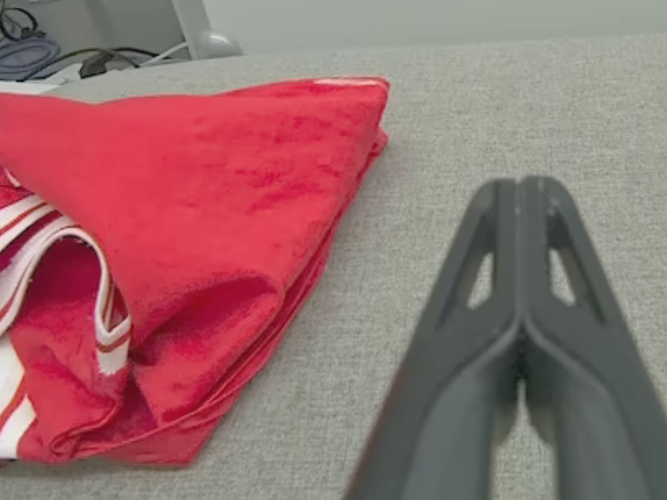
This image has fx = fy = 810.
In the depth comparison of pixel [405, 120] and pixel [340, 72], the closer one is pixel [405, 120].
The camera is separated from pixel [307, 417] by 27.7 centimeters.
From the look of it, pixel [392, 92] is 41.6 centimeters from the camera.
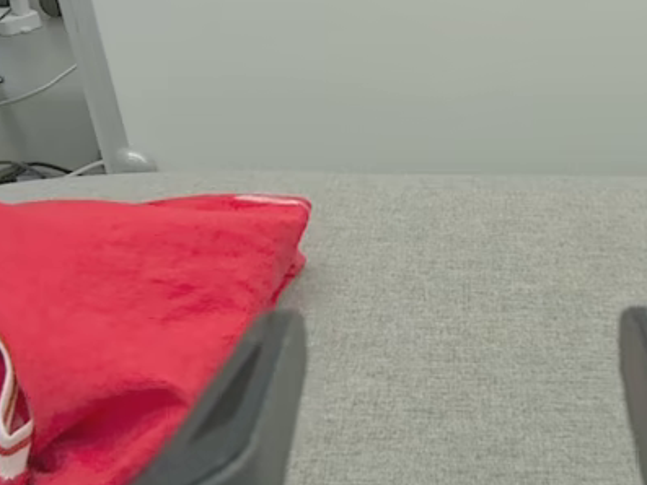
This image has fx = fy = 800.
In the depth comparison of pixel [440, 337] and pixel [406, 144], the closer one is pixel [440, 337].
The camera is separated from pixel [96, 287] by 27.9 centimeters.
From the look of it, pixel [240, 243] is 31.6 centimeters from the camera.
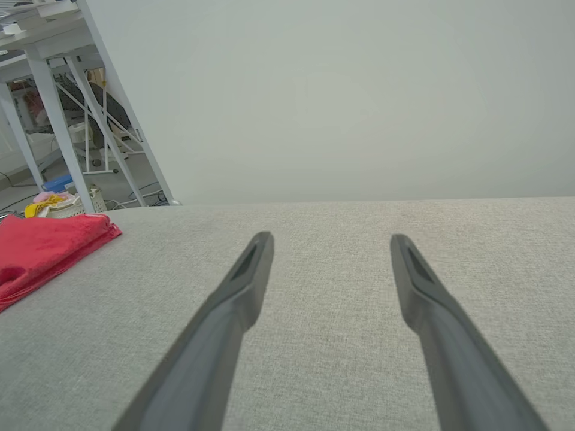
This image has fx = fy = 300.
In the depth comparison of pixel [337, 136] and pixel [423, 323], the closer one is pixel [423, 323].
The camera is separated from pixel [360, 108] by 56.9 centimeters.
From the look of it, pixel [177, 142] is 78.9 centimeters from the camera.
